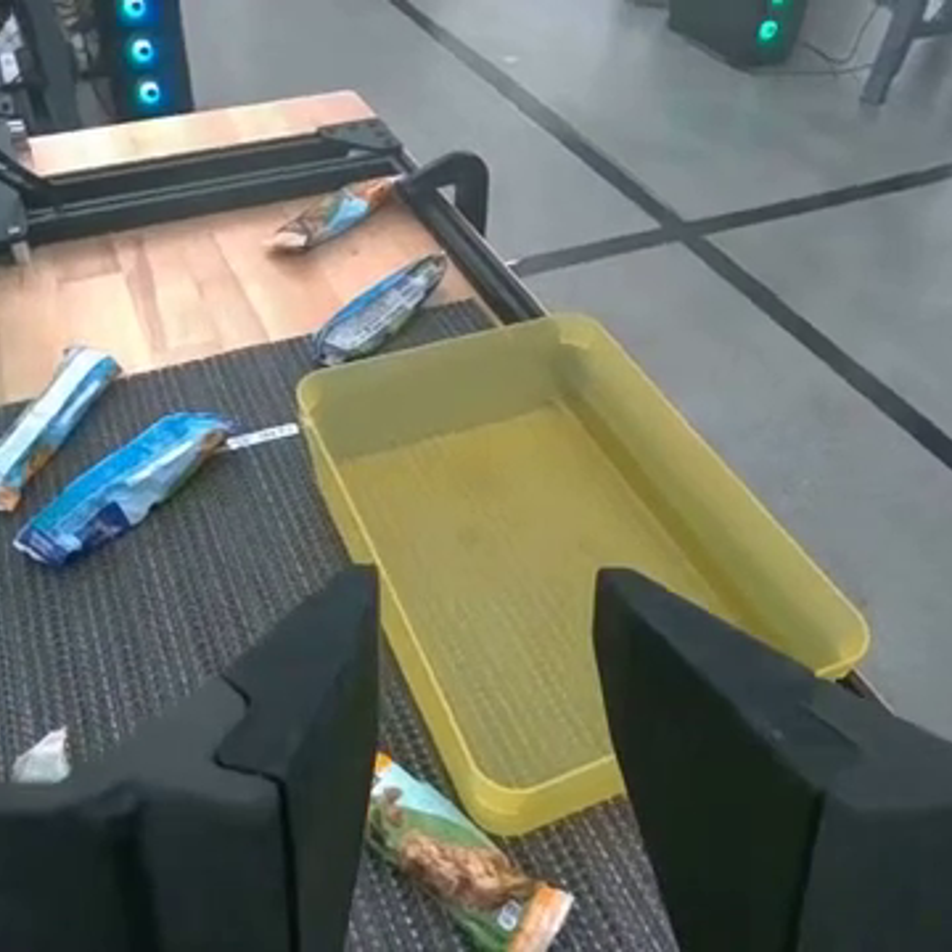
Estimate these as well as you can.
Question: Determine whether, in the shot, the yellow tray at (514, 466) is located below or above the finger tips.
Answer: above

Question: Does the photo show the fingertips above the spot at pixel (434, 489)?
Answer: no

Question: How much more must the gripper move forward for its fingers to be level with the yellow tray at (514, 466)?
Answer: 384 millimeters

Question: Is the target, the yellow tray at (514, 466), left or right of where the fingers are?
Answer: right

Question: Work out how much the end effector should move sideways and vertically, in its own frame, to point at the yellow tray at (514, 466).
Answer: 50 millimeters to the right; 122 millimeters down

